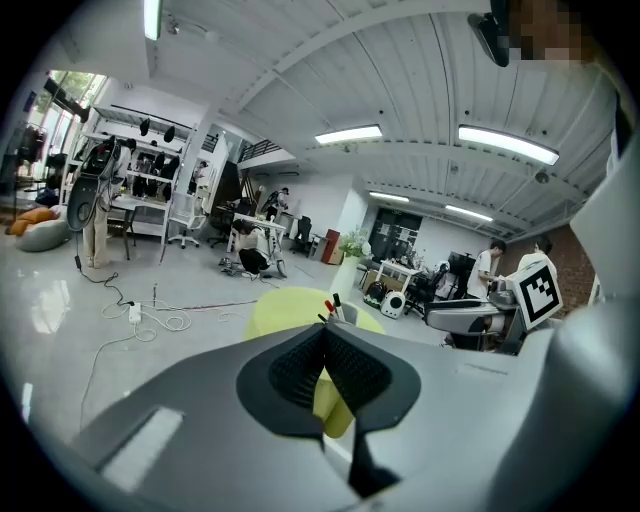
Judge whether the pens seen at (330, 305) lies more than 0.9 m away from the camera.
No
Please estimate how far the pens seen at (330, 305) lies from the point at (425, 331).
2.41 m
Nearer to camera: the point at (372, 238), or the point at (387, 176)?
The point at (387, 176)
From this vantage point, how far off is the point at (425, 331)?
1.91 m
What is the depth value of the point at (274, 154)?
4.41 m
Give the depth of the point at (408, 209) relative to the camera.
4.53 m
